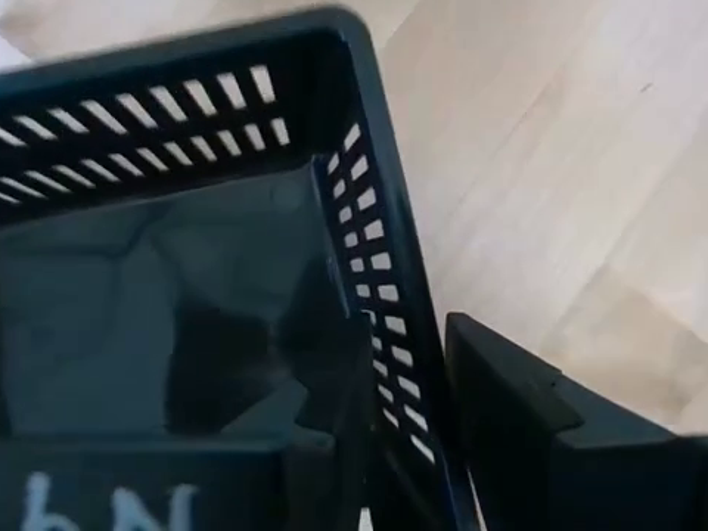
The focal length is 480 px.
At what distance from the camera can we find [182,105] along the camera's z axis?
97 mm

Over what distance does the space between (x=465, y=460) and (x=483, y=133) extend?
0.091 meters

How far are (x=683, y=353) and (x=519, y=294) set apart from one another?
5.3cm

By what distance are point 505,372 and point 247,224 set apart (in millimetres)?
87

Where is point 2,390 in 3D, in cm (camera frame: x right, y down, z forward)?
(-10.1, 3.6, 13.7)

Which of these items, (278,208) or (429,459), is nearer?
(429,459)

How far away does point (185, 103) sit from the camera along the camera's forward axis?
96mm

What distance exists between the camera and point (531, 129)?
0.459ft

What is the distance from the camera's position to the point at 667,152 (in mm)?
142

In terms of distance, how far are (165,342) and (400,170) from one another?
0.090m

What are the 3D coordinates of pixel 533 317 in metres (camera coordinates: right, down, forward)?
(0.052, 0.015, 0.137)

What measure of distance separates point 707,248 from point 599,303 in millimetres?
38

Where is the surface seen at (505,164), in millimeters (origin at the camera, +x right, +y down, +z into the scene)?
(44, -29, 139)

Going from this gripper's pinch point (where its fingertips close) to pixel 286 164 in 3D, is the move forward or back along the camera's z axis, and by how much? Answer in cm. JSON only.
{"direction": "forward", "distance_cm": 2.8}

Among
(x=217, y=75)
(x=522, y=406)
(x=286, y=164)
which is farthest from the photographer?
(x=286, y=164)

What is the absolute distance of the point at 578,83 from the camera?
0.463ft

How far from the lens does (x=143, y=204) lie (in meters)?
0.137

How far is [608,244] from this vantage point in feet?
0.458

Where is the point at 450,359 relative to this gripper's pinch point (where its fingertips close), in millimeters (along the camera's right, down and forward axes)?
(8, 1, -10)

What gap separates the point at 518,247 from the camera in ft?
0.453

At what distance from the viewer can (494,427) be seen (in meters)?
0.077

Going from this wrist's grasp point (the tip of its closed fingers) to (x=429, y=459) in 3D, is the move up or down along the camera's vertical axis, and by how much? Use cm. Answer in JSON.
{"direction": "down", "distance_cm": 2.2}

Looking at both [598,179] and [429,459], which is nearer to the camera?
[429,459]

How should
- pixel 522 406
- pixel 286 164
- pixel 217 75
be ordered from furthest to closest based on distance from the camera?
pixel 286 164 → pixel 217 75 → pixel 522 406

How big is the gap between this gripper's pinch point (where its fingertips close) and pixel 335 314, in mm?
35

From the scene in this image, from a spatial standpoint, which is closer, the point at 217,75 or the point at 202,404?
the point at 217,75

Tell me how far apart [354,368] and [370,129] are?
4.2 centimetres
